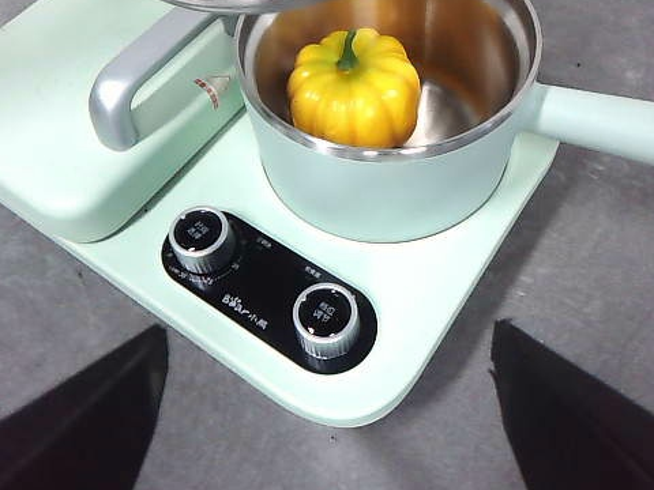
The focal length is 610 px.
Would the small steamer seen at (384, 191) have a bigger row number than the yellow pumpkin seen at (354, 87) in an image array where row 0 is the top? Yes.
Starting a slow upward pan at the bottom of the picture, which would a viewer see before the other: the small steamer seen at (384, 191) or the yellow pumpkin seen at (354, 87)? The small steamer.
